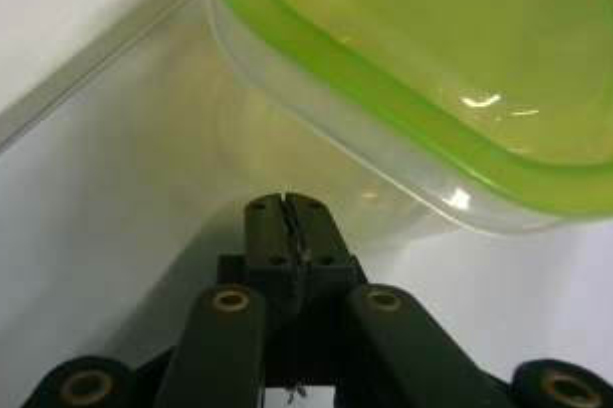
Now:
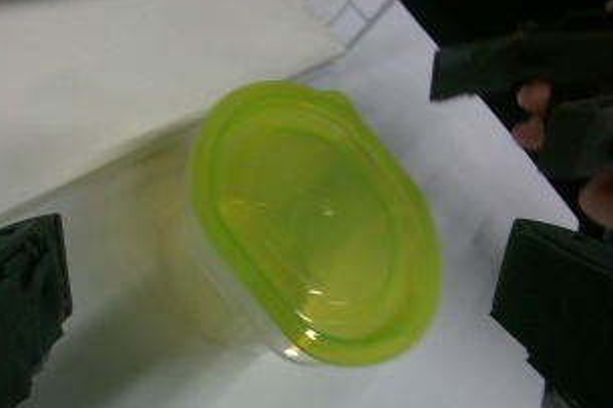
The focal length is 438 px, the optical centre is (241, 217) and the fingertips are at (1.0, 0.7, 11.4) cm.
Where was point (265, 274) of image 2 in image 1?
[383, 70]
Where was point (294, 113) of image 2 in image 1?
out of view
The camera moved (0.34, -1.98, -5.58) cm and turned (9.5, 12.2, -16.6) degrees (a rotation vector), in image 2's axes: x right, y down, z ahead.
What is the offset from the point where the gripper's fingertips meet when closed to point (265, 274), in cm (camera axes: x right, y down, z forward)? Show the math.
Same point in image 1: (383, 70)
Lens distortion: small
With the camera's turn undone = (383, 70) rotated by (-9.5, -12.2, 16.6) degrees = (306, 181)
Shift in y = 181 - 274 = -93 px
Pixels from centre = 181 - 217 = -36 px
Depth = (focal length · move down - pixels from centre · move ahead) / shift = (438 · (-1.98) - (-36) · (-5.58)) / (-93) = (-867.24 - 200.88) / (-93) = -1068.12 / (-93) = 11.5 cm
Right of the camera = (x - centre x) · depth / focal length = (265 - 241) · 11.5 / 438 = 0.6 cm
Down from the camera = (y - centre y) · depth / focal length = (274 - 217) · 11.5 / 438 = 1.5 cm
From the fingertips = (right, down, depth) - fingertips = (0.6, 1.5, 11.5) - (1.0, 0.7, 11.4) = (-0.4, 0.8, 0.1) cm
Between the fingers? yes
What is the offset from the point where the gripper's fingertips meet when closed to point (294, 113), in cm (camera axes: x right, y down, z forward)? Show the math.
Same point in image 1: out of view, so can't triangulate
Depth by eye ≈ 16.5 cm
Right of the camera = (x - centre x) · depth / focal length = (294 - 241) · 16.5 / 438 = 2.0 cm
Down from the camera = (y - centre y) · depth / focal length = (113 - 217) · 16.5 / 438 = -3.9 cm
From the fingertips = (right, down, depth) - fingertips = (2.0, -3.9, 16.5) - (1.0, 0.7, 11.4) = (1.0, -4.6, 5.1) cm
Between the fingers? no
